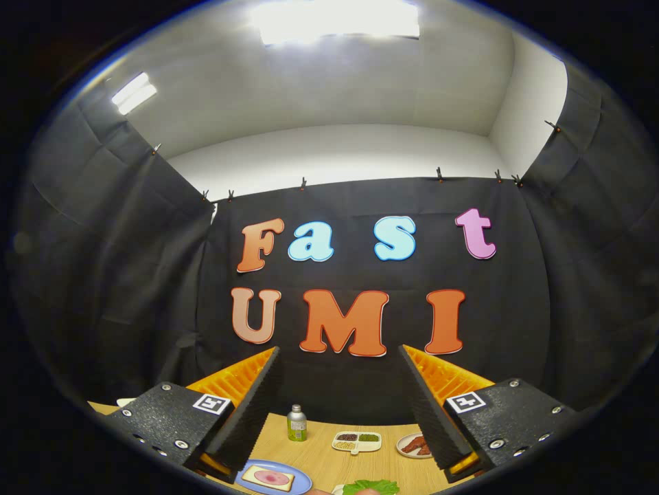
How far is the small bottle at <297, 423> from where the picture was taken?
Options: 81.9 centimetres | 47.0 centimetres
47.0 centimetres
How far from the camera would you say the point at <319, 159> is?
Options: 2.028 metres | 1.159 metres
2.028 metres
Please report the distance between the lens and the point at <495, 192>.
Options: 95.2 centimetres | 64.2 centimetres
95.2 centimetres
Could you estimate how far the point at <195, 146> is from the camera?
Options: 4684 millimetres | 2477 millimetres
2477 millimetres
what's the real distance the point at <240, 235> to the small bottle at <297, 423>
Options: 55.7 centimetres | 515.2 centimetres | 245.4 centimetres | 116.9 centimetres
116.9 centimetres
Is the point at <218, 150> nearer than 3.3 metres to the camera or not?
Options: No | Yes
Yes
